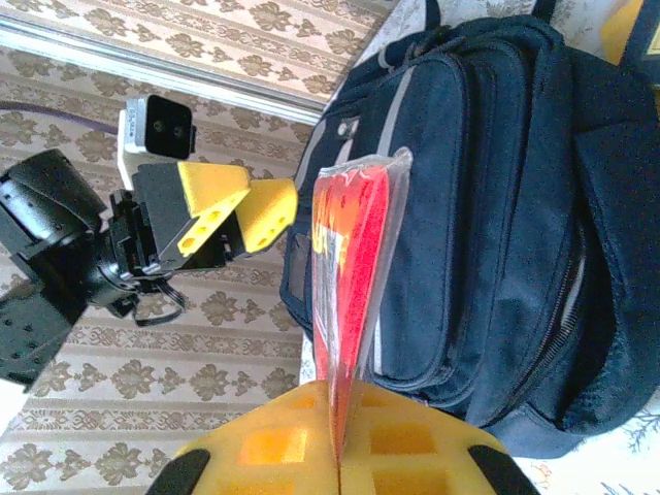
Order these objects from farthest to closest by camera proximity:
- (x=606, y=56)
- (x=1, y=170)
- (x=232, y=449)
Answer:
(x=1, y=170) > (x=606, y=56) > (x=232, y=449)

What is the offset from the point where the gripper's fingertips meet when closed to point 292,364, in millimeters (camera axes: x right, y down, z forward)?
(-85, 206, 736)

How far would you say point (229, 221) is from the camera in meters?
0.298

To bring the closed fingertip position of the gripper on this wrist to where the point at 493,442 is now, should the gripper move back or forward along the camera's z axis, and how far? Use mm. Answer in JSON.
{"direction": "back", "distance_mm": 29}

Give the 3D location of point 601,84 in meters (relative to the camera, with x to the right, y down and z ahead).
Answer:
(0.138, -0.084, 0.204)

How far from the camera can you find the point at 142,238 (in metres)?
0.253

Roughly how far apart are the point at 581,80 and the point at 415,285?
0.482 feet

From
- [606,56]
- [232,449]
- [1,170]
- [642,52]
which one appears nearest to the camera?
[232,449]

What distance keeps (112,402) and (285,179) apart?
62.7 centimetres

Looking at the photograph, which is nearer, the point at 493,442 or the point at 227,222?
the point at 493,442

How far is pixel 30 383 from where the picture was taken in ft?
0.990

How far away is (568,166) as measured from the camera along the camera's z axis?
7.70 inches

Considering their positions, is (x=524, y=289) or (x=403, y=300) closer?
(x=524, y=289)

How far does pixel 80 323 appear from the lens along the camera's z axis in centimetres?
70.0

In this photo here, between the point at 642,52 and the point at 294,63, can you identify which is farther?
the point at 294,63

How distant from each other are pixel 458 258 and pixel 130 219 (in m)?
0.205

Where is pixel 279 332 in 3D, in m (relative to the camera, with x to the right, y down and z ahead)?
(-0.109, 0.176, 0.831)

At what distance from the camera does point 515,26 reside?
0.254m

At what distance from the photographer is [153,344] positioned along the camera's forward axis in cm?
74.0

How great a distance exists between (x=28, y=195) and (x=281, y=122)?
686 mm

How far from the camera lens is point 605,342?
0.200 metres

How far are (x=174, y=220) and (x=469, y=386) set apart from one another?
0.205 m

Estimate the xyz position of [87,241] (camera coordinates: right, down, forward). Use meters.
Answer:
(-0.191, -0.004, 0.310)

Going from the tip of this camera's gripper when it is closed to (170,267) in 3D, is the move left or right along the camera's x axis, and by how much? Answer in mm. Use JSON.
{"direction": "left", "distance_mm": 104}

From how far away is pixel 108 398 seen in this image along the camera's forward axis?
698 millimetres

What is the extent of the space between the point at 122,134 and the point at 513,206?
0.270m

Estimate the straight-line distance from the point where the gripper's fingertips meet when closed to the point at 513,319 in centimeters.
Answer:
15.3
